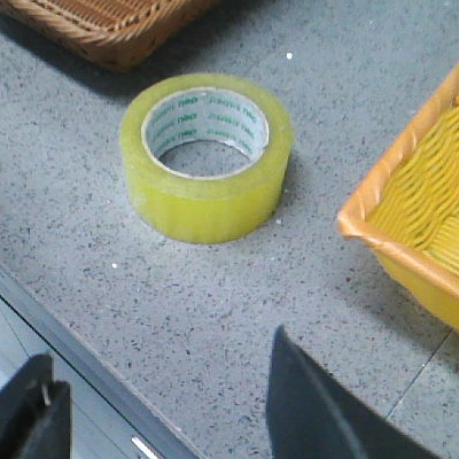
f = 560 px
Question: After a horizontal flip (left swapped with right), which half of the image would the part of the brown basket near (90, 9) be in, right or left?
Answer: Right.

Question: Would tapping the yellow basket near (436, 209) from the right move it closer to the middle of the image?
Answer: Yes.

Question: After turning this image 90 degrees to the right, is the yellow basket near (436, 209) in the bottom or top half?
Answer: Bottom.

